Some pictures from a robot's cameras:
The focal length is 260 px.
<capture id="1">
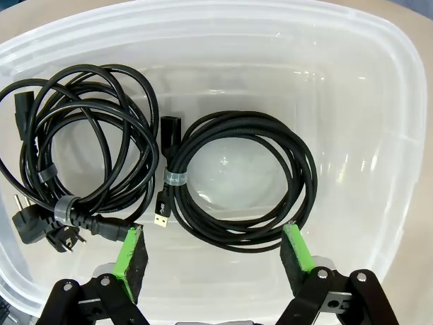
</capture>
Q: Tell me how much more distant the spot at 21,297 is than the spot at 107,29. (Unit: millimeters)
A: About 56 mm.
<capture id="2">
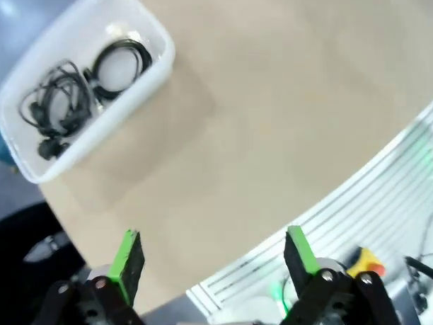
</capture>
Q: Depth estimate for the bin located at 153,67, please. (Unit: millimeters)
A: Its depth is about 340 mm.
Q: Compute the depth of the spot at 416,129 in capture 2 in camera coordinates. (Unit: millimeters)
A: Close to 586 mm.
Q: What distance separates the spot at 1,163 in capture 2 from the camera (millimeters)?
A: I'd say 1407 mm.
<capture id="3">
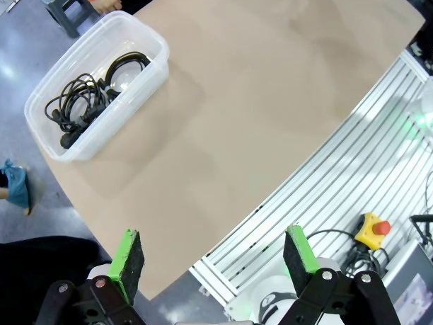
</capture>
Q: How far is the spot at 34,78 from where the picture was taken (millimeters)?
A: 1668 mm, roughly.
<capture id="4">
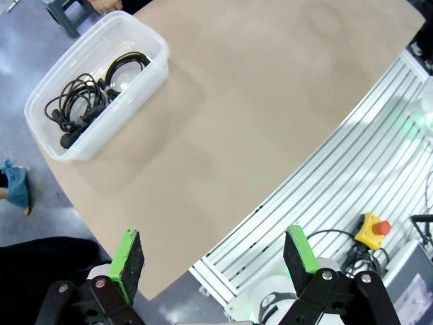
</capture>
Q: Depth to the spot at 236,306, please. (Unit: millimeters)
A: About 611 mm.
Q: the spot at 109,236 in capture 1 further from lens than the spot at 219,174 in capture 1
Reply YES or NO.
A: NO.
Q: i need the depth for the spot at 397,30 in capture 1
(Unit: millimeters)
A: 92 mm or so.
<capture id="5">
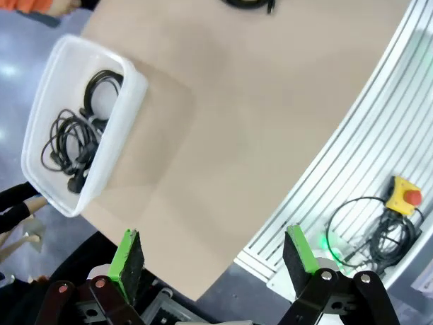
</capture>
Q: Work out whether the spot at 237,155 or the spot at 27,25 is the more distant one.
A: The spot at 27,25 lies farther out.
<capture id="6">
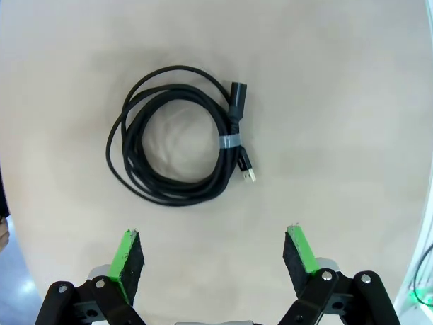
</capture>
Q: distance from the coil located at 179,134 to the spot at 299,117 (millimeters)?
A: Around 121 mm, point to point.
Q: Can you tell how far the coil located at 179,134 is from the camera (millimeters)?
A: 257 mm.
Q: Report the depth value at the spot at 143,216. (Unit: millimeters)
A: The depth is 282 mm.
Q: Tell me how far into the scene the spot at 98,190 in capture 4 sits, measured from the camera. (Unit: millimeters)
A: It's 545 mm away.
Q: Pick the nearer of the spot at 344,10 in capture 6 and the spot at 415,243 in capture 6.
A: I'd say the spot at 344,10 in capture 6.
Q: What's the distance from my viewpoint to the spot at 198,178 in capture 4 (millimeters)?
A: Maybe 536 mm.
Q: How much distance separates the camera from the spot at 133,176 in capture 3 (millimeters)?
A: That's 545 mm.
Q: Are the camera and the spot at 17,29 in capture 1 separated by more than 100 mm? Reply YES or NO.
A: YES.
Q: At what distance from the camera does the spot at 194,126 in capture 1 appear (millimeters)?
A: 205 mm or so.
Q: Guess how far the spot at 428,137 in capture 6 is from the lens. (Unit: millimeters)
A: Around 223 mm.
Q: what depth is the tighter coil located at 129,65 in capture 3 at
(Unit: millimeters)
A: I'd say 580 mm.
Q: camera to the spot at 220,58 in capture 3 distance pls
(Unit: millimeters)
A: It's roughly 577 mm from the lens.
